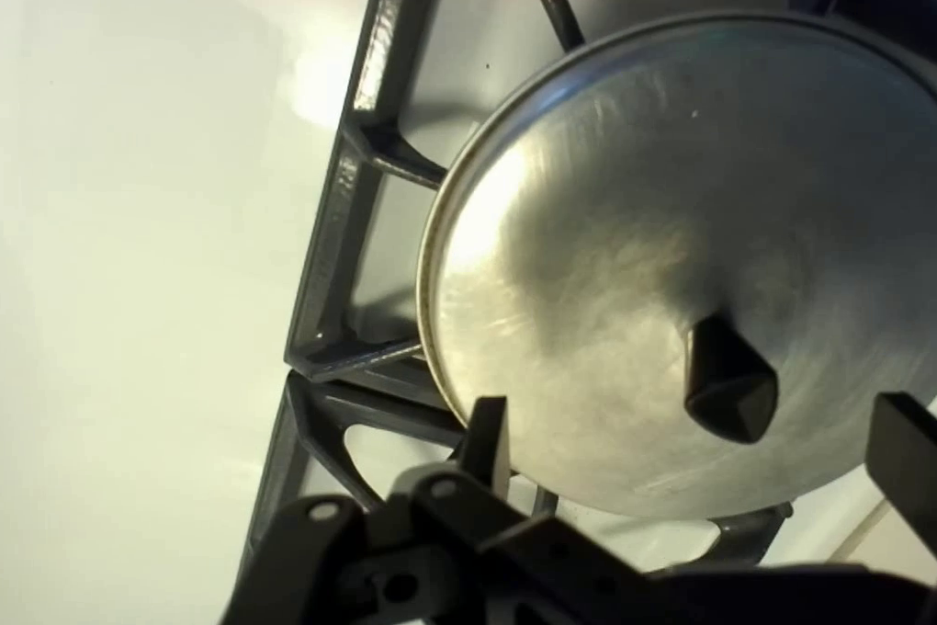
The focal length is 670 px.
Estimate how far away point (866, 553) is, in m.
0.39
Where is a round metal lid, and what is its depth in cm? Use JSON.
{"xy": [618, 230], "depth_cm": 17.1}
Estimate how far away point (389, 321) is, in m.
0.30
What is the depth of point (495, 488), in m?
0.13
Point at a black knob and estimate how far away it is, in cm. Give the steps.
Location: (733, 376)
Edges: (688, 346), (766, 429)
Size in the image = sqrt((766 - 688)^2 + (429 - 346)^2) = 114 px
Actual size: about 2.8 cm
Depth = focal length * actual size / size in the image = 670 * 2.8 / 114 = 16.5 cm
